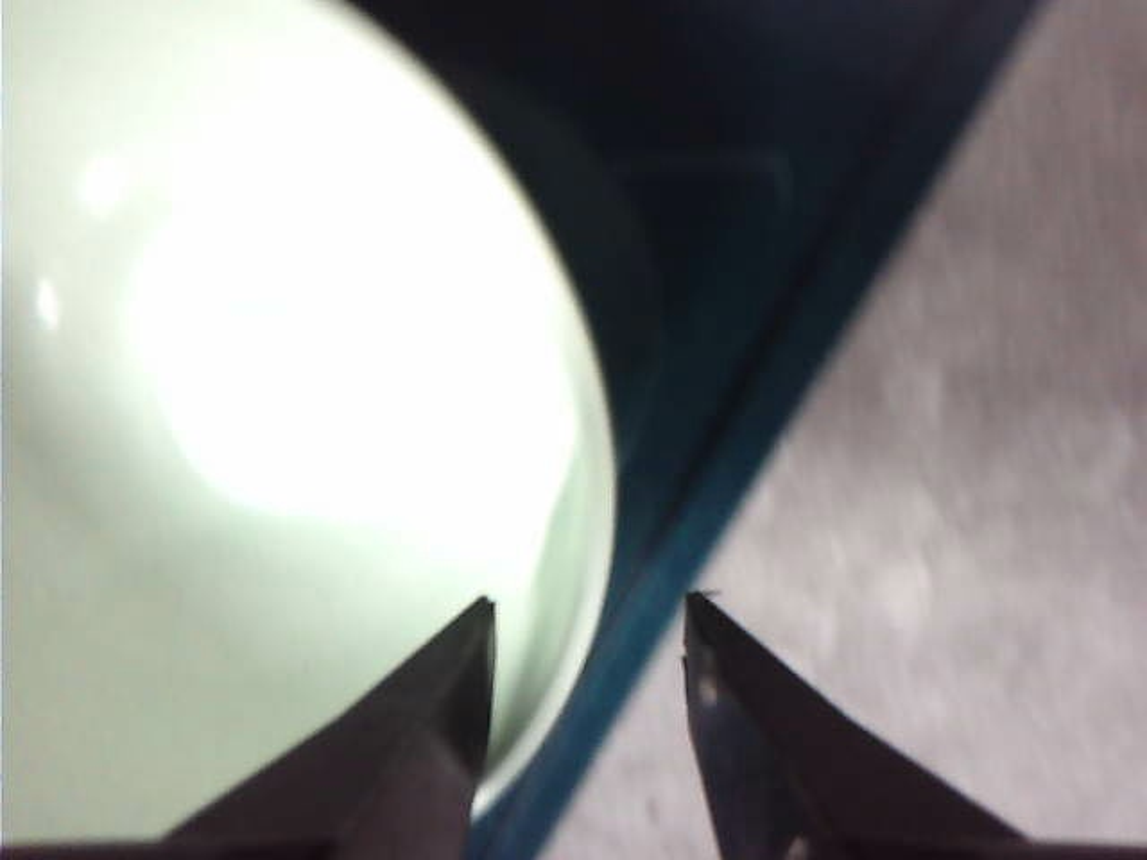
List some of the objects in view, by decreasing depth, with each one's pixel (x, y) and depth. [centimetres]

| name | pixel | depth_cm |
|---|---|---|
| white plate | [300, 375] | 15.2 |
| dark blue tray | [721, 185] | 13.8 |

